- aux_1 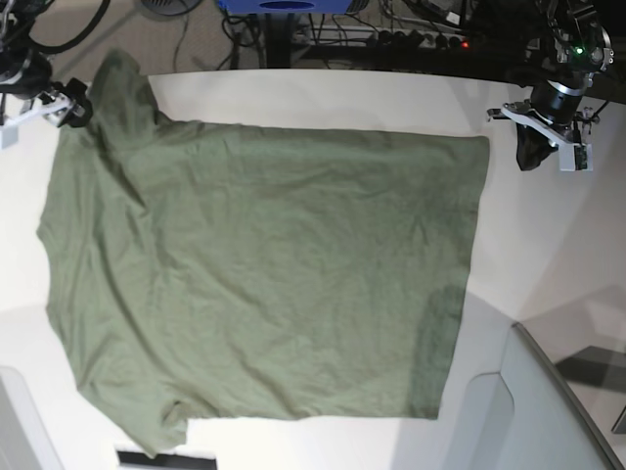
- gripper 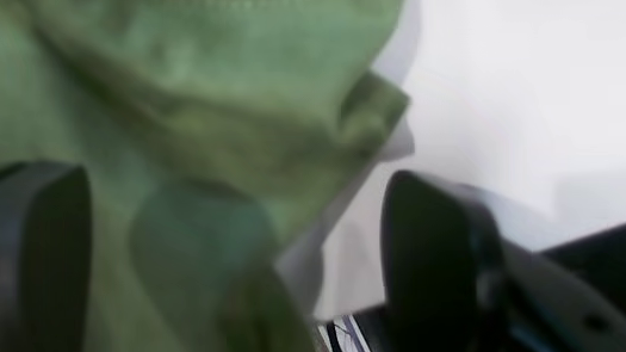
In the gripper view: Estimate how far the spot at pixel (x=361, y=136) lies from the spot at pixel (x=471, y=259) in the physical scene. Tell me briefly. Just about 0.052 m.
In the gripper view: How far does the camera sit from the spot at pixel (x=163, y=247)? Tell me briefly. It's roughly 0.142 m from the lens.
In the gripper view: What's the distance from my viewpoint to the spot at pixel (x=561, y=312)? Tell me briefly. I'd estimate 0.079 m.
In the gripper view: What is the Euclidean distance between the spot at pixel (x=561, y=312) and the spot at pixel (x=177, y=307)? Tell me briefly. Roughly 0.090 m in a straight line.
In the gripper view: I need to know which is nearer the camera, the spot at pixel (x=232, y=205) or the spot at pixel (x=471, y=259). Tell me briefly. The spot at pixel (x=471, y=259), I think.
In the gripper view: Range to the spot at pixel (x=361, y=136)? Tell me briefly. Around 0.133 m.
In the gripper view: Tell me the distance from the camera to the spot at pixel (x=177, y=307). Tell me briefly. Maybe 0.145 m.
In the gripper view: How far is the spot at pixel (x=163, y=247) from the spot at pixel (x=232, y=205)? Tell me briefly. About 0.018 m apart.
